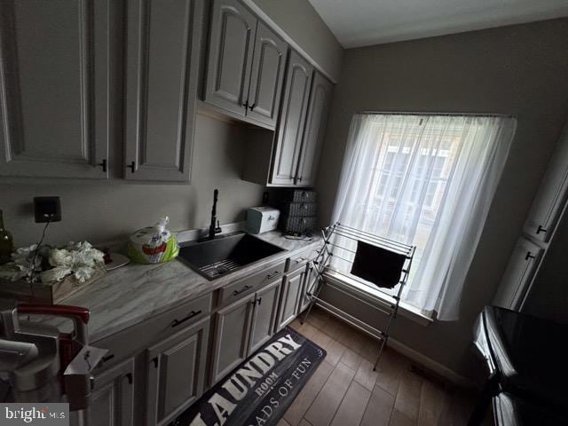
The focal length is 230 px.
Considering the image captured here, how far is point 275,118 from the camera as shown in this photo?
1.66 meters

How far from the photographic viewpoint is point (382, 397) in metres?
1.68

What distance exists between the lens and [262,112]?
1538mm

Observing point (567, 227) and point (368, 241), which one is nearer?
point (567, 227)

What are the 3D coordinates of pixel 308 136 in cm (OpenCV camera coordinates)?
(22, -69, 208)

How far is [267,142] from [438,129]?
53.3 inches

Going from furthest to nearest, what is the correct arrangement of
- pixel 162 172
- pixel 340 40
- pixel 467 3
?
pixel 340 40
pixel 467 3
pixel 162 172

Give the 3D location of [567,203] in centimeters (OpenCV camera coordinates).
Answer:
(142, -5, 116)

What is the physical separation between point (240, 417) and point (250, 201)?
1525mm

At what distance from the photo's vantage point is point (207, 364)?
137cm

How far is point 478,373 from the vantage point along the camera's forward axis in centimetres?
106

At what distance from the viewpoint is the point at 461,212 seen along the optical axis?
174 cm

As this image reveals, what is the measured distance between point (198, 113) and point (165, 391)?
5.20 ft

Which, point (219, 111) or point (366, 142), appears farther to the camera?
point (366, 142)

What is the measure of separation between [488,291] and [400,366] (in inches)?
37.0

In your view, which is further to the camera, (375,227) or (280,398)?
(375,227)

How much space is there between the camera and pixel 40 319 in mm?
769

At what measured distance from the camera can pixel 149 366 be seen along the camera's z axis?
1.00 m

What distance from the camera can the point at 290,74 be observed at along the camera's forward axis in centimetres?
165

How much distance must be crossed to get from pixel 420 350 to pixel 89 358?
2.43 meters

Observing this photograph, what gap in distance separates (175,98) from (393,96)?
70.8 inches

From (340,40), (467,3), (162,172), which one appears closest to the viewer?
(162,172)

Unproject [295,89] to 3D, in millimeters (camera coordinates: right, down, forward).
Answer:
(84, -938, 1747)
